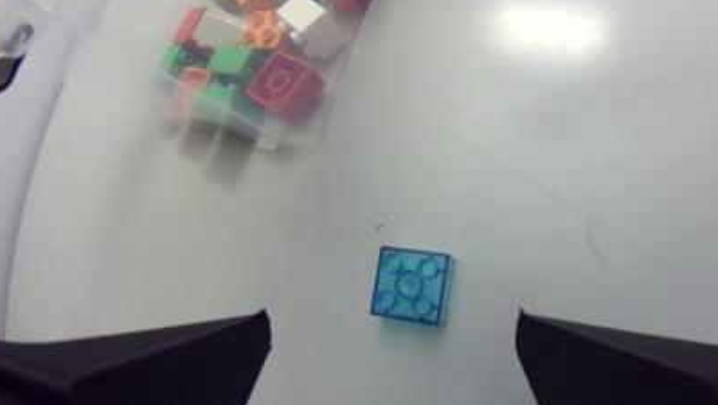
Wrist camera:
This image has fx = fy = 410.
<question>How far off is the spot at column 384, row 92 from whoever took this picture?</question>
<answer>The camera is 22.5 centimeters from the spot at column 384, row 92.</answer>
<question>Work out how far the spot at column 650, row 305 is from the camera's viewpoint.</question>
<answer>That's 14.7 centimeters.</answer>
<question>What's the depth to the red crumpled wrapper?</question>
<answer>There isn't a red crumpled wrapper in this view.</answer>
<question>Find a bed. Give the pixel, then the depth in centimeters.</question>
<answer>I don't see the bed anywhere in the frame.</answer>
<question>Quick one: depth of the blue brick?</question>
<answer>Looks like 17.3 centimeters.</answer>
